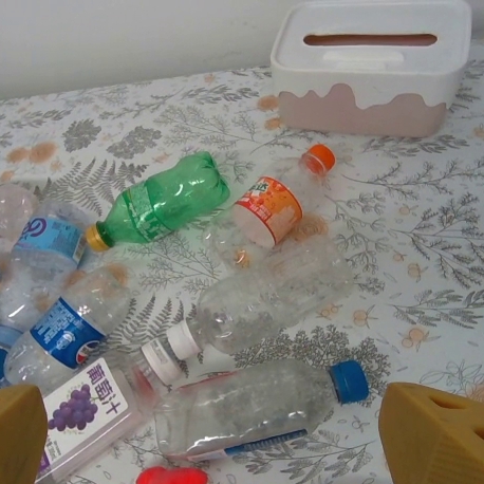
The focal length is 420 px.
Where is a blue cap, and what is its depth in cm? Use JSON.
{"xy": [349, 377], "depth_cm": 30.9}
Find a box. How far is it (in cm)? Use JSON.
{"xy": [372, 68], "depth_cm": 40.5}
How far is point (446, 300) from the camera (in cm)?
36.2
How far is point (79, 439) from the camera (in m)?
0.33
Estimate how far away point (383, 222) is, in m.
0.41
